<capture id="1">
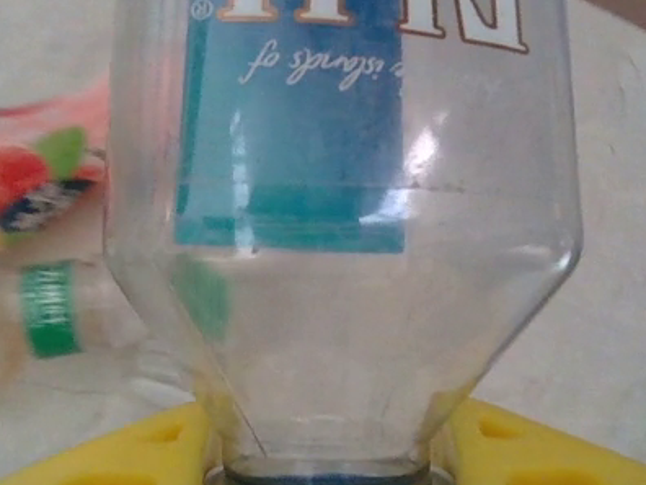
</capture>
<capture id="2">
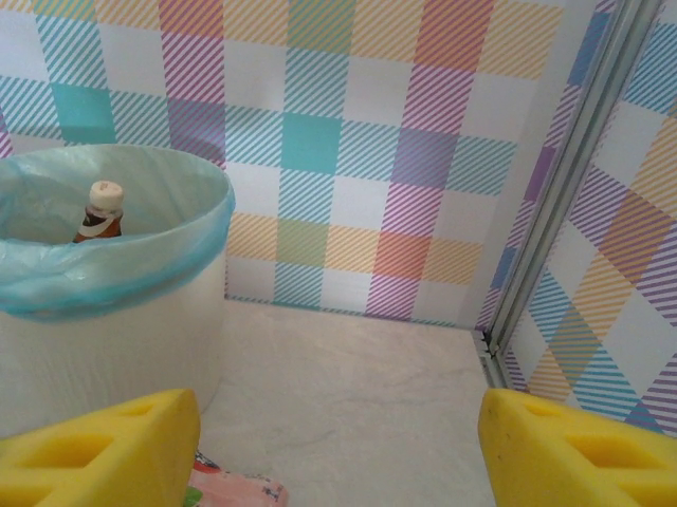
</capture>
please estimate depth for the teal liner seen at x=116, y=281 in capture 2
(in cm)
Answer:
about 34.8 cm
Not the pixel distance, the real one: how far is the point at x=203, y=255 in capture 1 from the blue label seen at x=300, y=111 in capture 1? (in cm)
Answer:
about 1.8 cm
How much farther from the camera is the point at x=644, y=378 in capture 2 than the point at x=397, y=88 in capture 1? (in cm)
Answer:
37.8 cm
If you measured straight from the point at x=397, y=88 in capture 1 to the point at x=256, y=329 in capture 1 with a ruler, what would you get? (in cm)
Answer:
about 2.9 cm
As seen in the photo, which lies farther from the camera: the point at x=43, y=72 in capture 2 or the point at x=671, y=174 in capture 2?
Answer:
the point at x=43, y=72 in capture 2
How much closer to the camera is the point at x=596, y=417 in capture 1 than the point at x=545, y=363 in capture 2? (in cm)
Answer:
34.2 cm
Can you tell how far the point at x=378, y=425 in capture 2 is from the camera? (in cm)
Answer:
about 57.0 cm
